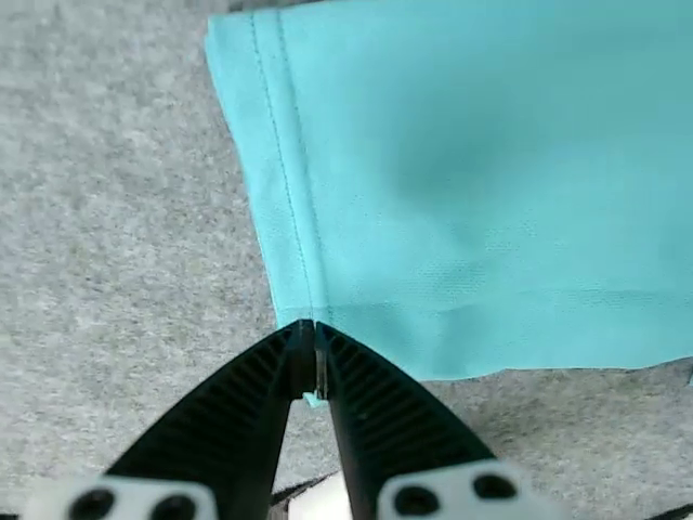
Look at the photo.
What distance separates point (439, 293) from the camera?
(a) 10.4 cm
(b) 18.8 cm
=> (b) 18.8 cm
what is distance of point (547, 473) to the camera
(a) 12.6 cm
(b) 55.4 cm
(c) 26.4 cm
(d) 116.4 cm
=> (c) 26.4 cm
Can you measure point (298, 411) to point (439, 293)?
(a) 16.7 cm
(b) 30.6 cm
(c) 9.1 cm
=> (c) 9.1 cm
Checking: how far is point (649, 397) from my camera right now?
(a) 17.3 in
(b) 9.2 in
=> (b) 9.2 in
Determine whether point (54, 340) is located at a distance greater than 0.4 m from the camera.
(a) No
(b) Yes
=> (a) No
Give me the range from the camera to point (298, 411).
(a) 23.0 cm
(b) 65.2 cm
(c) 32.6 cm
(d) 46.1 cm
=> (a) 23.0 cm
